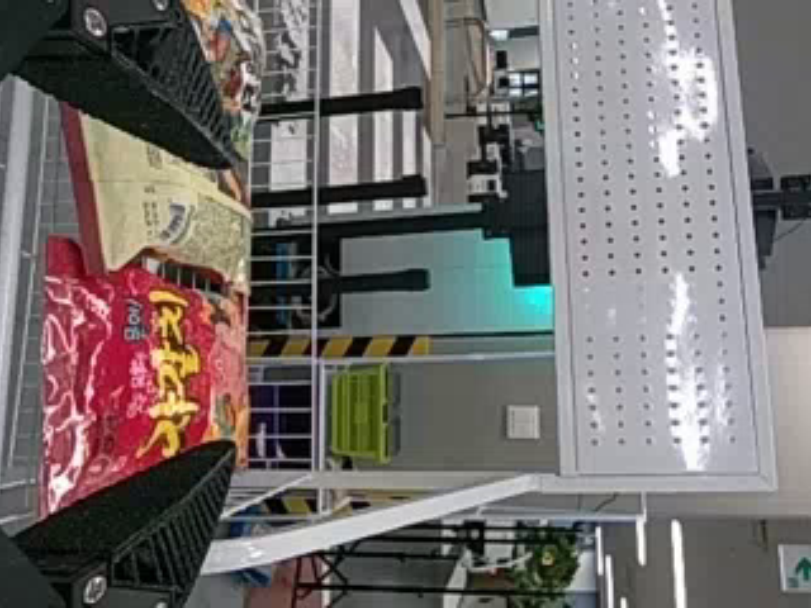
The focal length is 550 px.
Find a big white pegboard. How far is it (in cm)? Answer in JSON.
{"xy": [665, 416], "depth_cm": 52.2}
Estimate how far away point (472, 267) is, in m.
2.279
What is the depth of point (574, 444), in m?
0.530
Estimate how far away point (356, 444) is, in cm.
192.4
